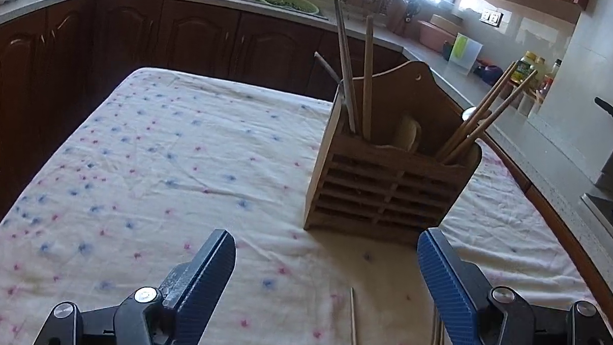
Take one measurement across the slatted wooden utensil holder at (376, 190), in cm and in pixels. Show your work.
Physical size ≈ 18.8 cm
Opposite edges: (376, 239), (425, 64)
Size in pixels = √((425 − 376)² + (239 − 64)²) = 182 px
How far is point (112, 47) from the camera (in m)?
1.13
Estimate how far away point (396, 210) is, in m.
0.30
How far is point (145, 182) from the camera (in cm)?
29.3
